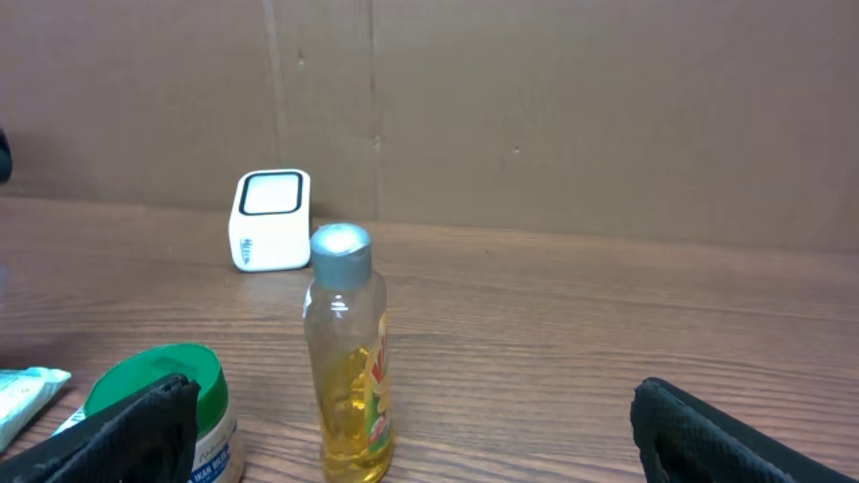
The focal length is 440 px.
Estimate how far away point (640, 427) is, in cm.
9.2
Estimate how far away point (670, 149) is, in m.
0.549
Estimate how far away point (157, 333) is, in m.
0.408
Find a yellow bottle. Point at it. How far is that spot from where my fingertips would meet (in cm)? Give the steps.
Where the fingertips would meet: pixel (424, 399), depth: about 9.5 cm
Yellow bottle: pixel (346, 297), depth: about 22.5 cm
Ahead = object depth - fingertip depth = 22.5 - 9.5 = 13.0 cm
Right of the fingertips: about -4.0 cm
Down from the fingertips: about -0.5 cm
Total distance = sqrt(ahead^2 + right^2 + down^2) = sqrt(13.0^2 + (-4.0)^2 + (-0.5)^2) = 13.6 cm
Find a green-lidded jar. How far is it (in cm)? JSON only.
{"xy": [189, 360], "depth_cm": 25.2}
